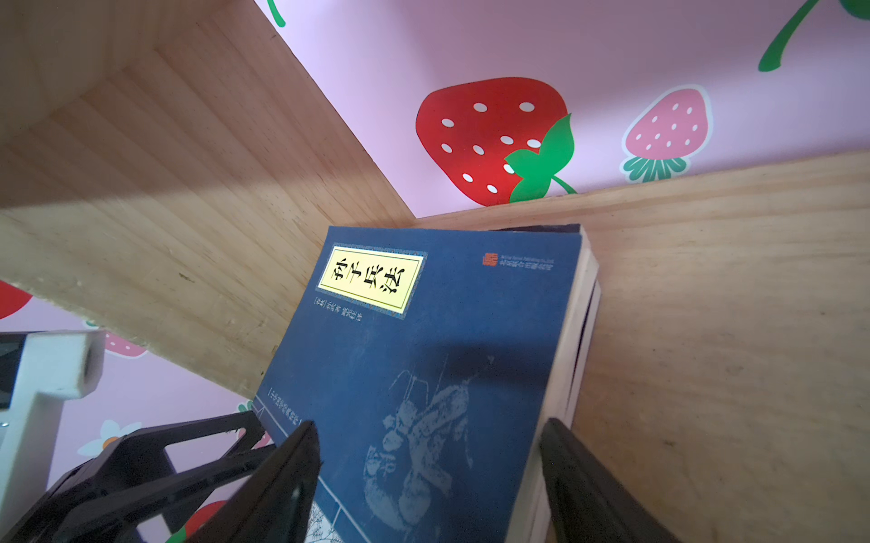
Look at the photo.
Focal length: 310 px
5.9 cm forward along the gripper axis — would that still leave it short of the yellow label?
yep

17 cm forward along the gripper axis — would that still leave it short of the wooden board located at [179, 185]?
nope

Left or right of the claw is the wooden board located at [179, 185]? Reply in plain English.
From the hand's current position, the wooden board located at [179, 185] is to the left.

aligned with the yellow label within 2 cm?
nope

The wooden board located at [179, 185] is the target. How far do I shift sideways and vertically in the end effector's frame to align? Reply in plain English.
The alignment correction needed for the wooden board located at [179, 185] in gripper coordinates is 14.2 cm left and 4.7 cm up.

